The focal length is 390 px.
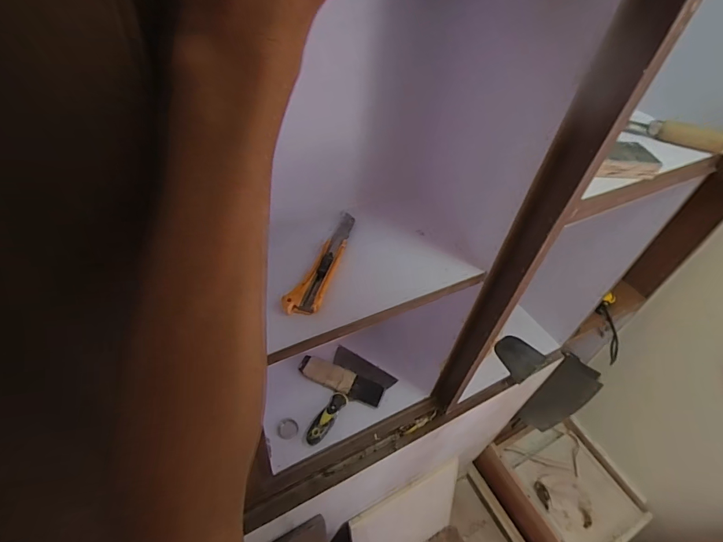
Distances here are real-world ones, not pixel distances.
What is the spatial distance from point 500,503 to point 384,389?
88.0cm

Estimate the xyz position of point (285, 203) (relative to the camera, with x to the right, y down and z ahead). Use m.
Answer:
(-0.095, -0.085, 0.487)

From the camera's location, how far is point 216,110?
165 mm

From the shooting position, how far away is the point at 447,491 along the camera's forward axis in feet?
4.188

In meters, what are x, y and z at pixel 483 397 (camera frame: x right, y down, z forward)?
(0.261, 0.269, 0.826)

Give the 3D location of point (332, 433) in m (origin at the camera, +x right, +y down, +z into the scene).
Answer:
(-0.052, 0.293, 0.702)

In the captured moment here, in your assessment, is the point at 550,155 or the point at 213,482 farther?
the point at 550,155

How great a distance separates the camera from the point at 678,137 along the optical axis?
0.534 m

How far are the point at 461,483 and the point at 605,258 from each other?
0.922 meters

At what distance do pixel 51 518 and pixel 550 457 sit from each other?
139.6 cm

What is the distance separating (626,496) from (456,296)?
104.3 centimetres

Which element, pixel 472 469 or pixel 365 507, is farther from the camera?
pixel 472 469

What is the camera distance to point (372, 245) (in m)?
0.563

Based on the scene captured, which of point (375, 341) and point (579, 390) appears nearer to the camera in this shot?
point (375, 341)

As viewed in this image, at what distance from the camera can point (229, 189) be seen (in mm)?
173

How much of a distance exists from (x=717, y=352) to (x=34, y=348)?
1.288m

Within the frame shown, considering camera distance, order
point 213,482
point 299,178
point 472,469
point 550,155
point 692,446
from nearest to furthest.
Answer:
point 213,482
point 550,155
point 299,178
point 692,446
point 472,469

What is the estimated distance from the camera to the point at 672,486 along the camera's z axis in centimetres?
111.9

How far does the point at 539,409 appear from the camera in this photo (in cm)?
110.9

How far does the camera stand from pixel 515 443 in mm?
1334

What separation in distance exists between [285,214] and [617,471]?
4.646ft

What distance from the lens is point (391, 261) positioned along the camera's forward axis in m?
0.567

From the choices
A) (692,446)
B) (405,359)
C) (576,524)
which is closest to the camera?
(405,359)
